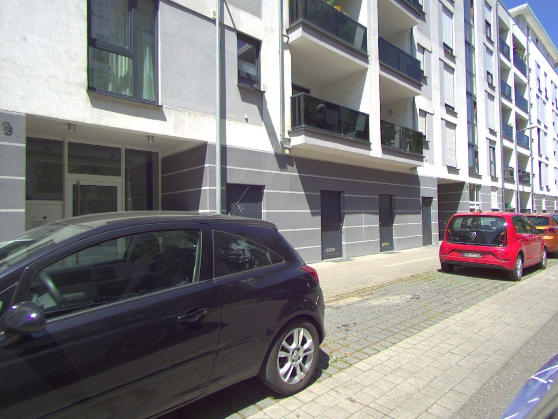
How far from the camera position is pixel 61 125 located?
7137mm

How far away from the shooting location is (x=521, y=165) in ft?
95.5

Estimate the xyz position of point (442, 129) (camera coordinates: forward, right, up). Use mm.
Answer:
(16757, 7732, 3658)

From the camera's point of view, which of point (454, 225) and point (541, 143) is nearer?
point (454, 225)

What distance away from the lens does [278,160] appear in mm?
9381

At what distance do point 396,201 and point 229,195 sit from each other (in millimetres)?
7812

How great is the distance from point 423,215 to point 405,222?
62.3 inches

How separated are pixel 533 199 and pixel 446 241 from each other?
84.7 feet

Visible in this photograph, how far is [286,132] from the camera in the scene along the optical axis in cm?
964

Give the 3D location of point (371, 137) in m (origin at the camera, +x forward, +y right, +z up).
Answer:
(11.56, 3.06, 2.29)

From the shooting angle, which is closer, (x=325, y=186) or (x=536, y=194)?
(x=325, y=186)

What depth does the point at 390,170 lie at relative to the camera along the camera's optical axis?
44.1ft

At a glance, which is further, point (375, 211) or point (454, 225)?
point (375, 211)

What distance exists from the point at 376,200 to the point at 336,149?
3.05 metres

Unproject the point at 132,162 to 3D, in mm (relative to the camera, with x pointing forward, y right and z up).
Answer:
(11694, -5046, 1547)

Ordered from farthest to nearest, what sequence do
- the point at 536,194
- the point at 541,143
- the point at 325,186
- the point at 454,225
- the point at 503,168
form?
1. the point at 541,143
2. the point at 536,194
3. the point at 503,168
4. the point at 325,186
5. the point at 454,225

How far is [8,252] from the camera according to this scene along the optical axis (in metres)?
1.94

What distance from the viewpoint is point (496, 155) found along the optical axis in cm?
2273

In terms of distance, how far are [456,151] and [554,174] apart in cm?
2352

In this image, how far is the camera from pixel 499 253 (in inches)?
304

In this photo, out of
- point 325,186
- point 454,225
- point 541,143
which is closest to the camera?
point 454,225

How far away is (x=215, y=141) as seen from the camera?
804 centimetres

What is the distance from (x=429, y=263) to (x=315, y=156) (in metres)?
4.40
